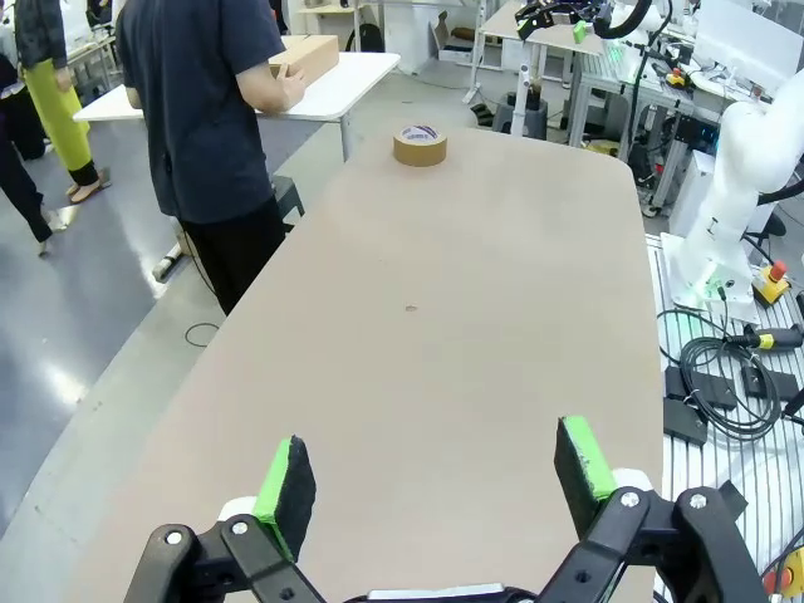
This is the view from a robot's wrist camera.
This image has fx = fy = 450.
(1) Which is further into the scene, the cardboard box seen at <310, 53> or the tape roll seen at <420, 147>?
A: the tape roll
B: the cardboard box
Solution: B: the cardboard box
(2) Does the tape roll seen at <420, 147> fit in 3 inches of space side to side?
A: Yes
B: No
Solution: B: No
